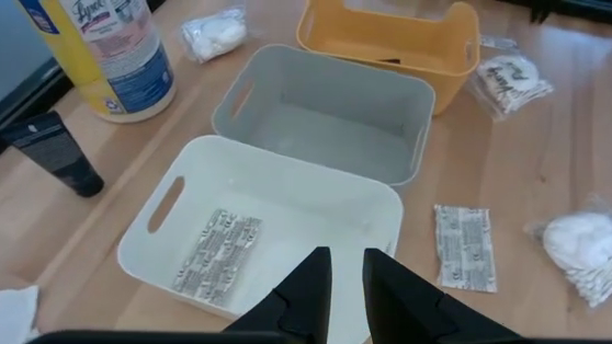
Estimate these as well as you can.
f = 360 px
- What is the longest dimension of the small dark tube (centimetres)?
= 9.3
